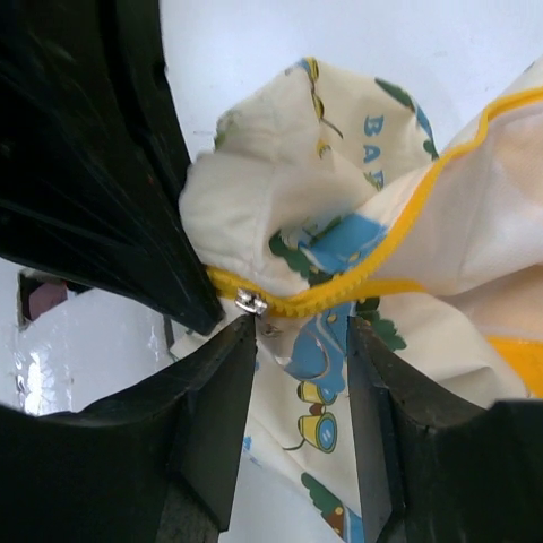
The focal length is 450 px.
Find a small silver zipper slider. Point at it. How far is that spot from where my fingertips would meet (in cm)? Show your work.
Where the fingertips would meet: at (299, 325), depth ≈ 14.9 cm
Small silver zipper slider: at (248, 301), depth ≈ 14.1 cm
Ahead = object depth - fingertip depth = 14.1 - 14.9 = -0.8 cm
Right of the fingertips ≈ -1.6 cm
Down from the fingertips ≈ -0.9 cm
Straight-line distance = √(ahead² + right² + down²) = √((-0.8)² + (-1.6)² + (-0.9)²) = 2.0 cm
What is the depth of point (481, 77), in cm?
33.1
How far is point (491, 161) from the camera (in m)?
0.250
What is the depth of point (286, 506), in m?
0.288
